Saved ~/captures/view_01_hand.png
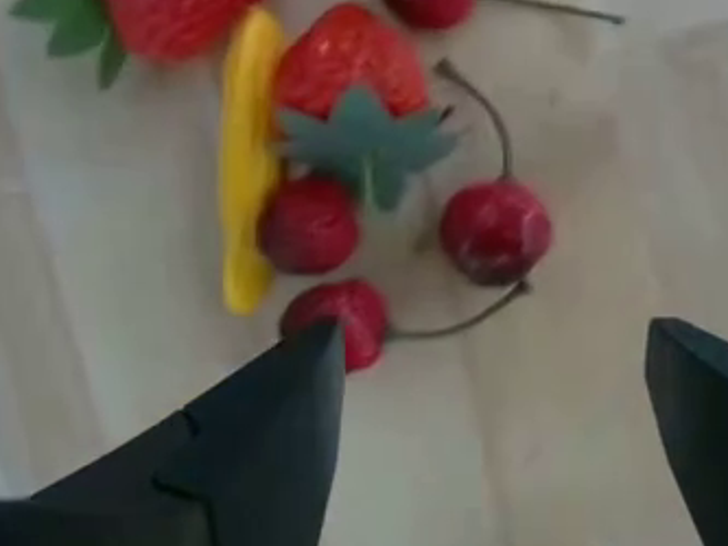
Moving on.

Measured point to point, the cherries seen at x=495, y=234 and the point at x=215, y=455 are 91 mm apart.
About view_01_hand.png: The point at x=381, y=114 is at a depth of 131 mm.
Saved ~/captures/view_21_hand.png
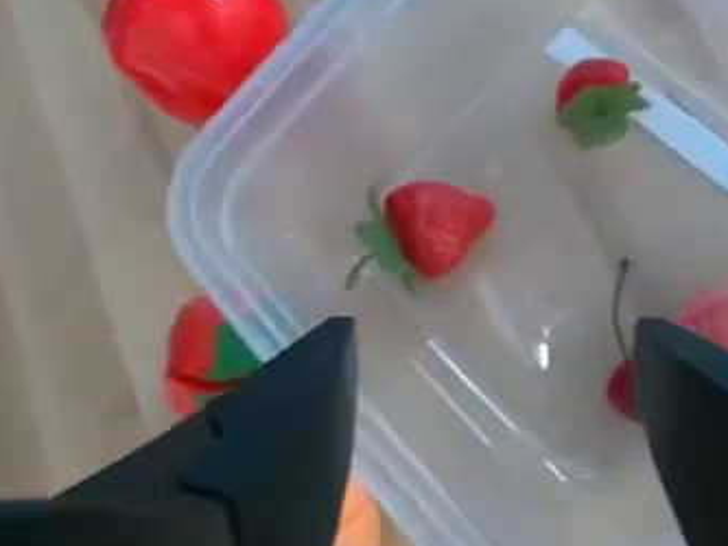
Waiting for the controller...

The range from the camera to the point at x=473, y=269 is 241 mm.
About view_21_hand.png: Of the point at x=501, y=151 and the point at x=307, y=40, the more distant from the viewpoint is the point at x=501, y=151.
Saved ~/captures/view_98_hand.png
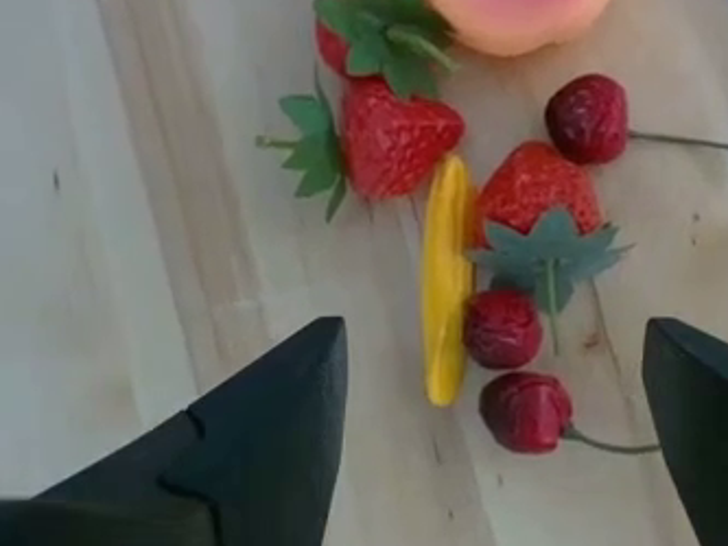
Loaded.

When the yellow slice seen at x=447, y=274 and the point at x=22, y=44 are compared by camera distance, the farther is the point at x=22, y=44.
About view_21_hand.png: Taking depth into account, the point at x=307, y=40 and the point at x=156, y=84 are 73 mm apart.
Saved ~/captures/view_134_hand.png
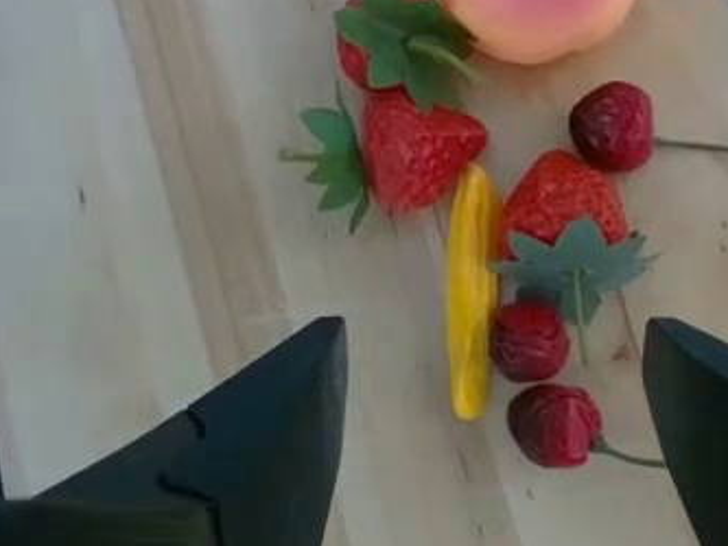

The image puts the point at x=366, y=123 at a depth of 179 mm.
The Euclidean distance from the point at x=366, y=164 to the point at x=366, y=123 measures 10 mm.
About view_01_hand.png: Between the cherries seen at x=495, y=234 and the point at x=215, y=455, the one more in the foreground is the point at x=215, y=455.
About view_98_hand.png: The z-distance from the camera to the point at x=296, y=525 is 82 mm.
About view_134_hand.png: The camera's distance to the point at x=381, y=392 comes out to 199 mm.
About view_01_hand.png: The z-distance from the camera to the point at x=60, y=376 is 177 mm.
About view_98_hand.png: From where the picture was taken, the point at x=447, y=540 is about 191 mm away.
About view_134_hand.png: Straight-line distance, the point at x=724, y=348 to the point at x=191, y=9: 193 mm.
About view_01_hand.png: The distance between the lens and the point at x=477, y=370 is 164 mm.
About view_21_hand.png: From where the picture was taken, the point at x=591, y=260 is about 226 mm away.
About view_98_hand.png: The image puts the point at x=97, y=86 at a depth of 227 mm.
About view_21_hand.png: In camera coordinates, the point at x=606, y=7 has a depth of 236 mm.
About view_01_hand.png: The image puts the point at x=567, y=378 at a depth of 161 mm.
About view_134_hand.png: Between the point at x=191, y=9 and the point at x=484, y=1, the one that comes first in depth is the point at x=484, y=1.
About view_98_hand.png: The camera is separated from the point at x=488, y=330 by 176 mm.
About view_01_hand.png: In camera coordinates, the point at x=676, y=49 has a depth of 151 mm.
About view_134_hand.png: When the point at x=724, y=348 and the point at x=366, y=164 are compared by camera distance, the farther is the point at x=366, y=164.
